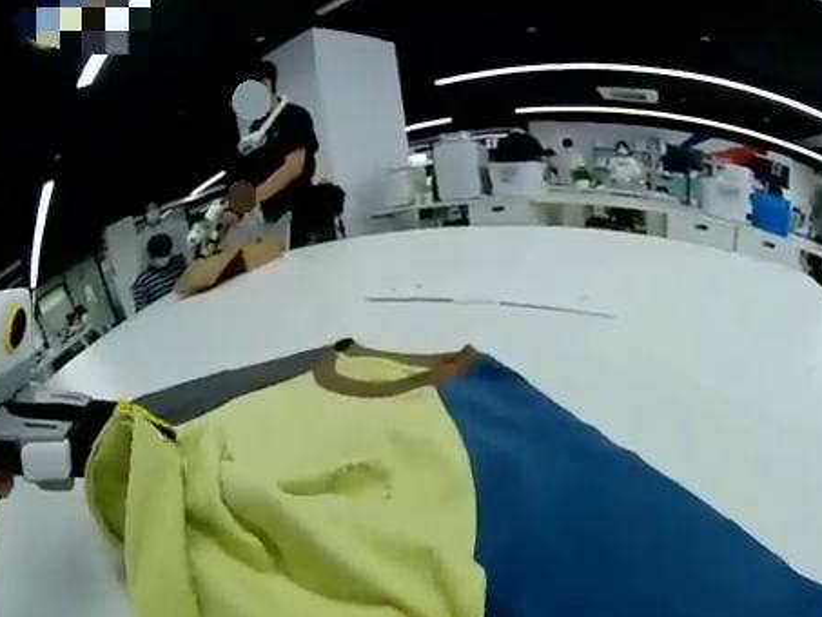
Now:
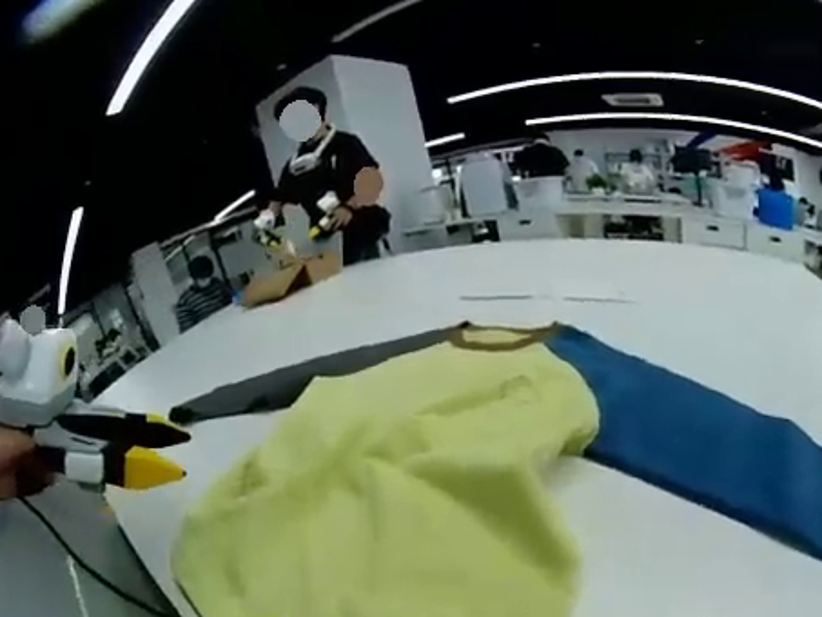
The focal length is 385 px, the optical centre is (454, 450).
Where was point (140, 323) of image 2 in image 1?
[111, 301]
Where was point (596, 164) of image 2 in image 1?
[583, 157]
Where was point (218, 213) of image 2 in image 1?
[195, 188]
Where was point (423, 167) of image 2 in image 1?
[401, 150]
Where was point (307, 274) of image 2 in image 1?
[243, 260]
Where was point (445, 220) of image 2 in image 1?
[414, 203]
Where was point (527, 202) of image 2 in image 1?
[502, 188]
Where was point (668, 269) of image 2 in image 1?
[653, 268]
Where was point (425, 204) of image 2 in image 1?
[395, 186]
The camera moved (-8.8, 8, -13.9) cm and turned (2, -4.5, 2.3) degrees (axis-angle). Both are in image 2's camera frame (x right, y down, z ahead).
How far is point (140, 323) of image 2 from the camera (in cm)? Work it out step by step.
Match in image 1: (111, 301)
Lens distortion: too large to triangulate
Depth by eye ~ 408.1 cm
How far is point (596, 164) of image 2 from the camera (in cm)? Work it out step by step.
Match in image 1: (583, 157)
Lens distortion: too large to triangulate
Depth by eye ~ 422.3 cm
